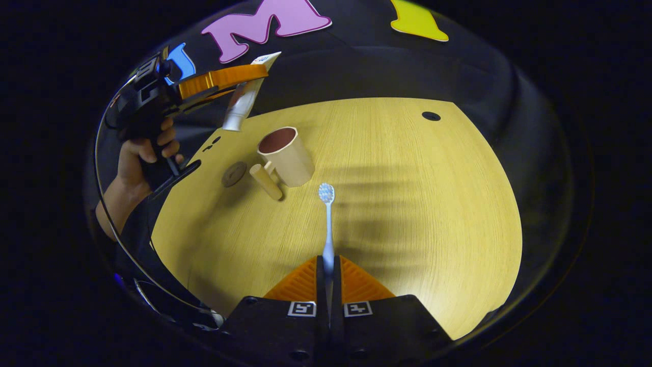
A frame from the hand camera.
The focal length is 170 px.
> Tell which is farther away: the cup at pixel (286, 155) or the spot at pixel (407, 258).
The cup at pixel (286, 155).
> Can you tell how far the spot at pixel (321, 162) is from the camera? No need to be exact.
Around 333 millimeters.
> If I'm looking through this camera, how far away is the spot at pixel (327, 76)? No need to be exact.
Around 375 millimeters.
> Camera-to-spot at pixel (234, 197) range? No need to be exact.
Around 347 millimeters.
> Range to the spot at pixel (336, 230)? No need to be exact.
Around 241 millimeters.
